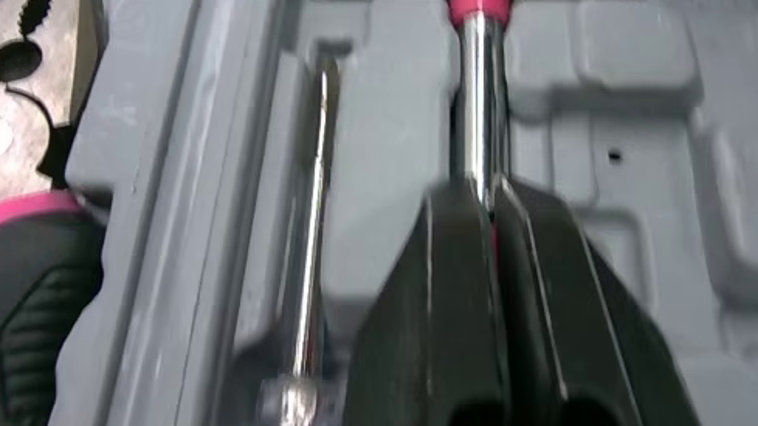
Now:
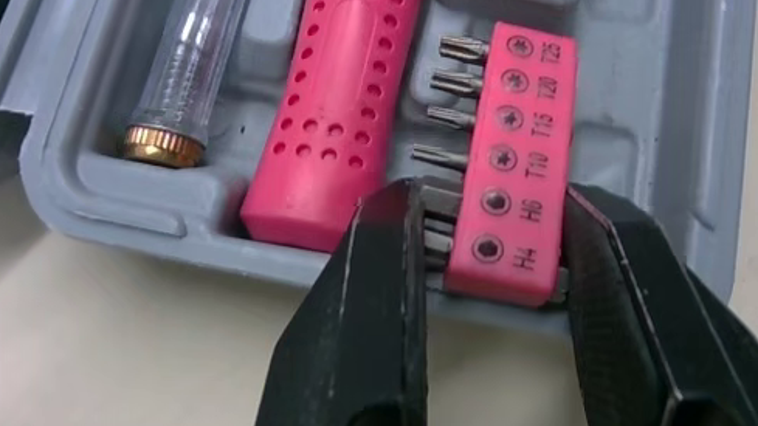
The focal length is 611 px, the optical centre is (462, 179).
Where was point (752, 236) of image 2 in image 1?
out of view
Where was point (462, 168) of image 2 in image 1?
out of view
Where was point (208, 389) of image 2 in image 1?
out of view
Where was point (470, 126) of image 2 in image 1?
out of view
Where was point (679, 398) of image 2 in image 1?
on the gripper
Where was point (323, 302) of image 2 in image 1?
on the gripper
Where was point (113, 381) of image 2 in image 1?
out of view
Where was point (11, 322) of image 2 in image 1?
out of view
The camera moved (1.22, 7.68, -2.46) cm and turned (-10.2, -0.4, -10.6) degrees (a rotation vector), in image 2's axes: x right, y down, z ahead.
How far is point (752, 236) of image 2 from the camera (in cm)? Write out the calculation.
Match in image 1: out of view, so can't triangulate
Estimated depth ≈ 13.1 cm
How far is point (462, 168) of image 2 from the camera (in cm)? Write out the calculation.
Match in image 1: out of view, so can't triangulate
Estimated depth ≈ 10.7 cm
